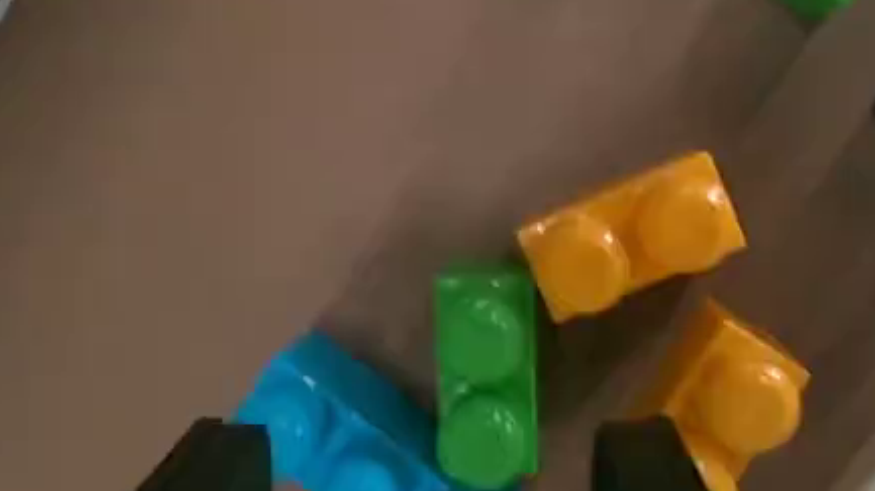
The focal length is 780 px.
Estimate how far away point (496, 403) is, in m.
0.23
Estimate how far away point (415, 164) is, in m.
0.28
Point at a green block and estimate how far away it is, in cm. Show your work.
Pixel: (485, 372)
Endpoints: (437, 375), (536, 375)
Span in pixels = 536 - 437 = 99 px
Real span: about 3.0 cm
Distance = focal length * real span / span in pixels = 780 * 3.0 / 99 = 23.6 cm
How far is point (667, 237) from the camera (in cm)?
21.8
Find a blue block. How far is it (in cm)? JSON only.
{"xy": [366, 467], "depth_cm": 23.2}
